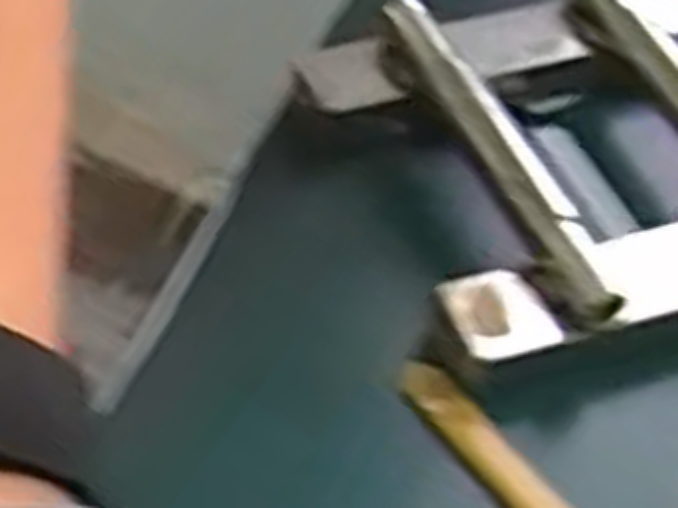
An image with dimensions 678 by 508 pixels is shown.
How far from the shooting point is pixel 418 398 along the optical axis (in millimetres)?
549

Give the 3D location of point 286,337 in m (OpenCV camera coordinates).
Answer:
(-0.020, 0.032, 0.561)

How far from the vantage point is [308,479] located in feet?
1.729

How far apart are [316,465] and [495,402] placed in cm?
7.1

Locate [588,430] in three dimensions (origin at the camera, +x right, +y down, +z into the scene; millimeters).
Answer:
(95, 67, 572)

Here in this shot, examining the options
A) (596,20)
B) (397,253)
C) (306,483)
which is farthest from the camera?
(596,20)

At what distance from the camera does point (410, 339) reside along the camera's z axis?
569 mm

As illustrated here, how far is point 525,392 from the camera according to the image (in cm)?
55.1

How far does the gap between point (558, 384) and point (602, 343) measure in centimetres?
2.3

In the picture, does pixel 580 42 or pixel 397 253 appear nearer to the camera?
pixel 397 253

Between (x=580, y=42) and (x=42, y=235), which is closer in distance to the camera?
(x=42, y=235)

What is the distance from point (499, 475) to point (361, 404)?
5.6 centimetres

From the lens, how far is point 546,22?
678 millimetres

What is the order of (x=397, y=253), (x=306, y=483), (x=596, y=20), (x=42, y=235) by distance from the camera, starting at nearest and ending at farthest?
1. (x=42, y=235)
2. (x=306, y=483)
3. (x=397, y=253)
4. (x=596, y=20)

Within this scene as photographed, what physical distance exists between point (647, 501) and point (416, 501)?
0.286ft

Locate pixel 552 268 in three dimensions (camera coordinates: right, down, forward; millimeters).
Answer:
(80, 6, 564)

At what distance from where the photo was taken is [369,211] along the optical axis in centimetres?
61.5

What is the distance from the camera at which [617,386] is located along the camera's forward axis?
22.86 inches

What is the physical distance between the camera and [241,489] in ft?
1.718

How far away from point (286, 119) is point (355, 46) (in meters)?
0.044

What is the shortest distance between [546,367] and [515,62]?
170mm

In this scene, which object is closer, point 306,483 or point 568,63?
point 306,483

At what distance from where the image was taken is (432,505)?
522mm
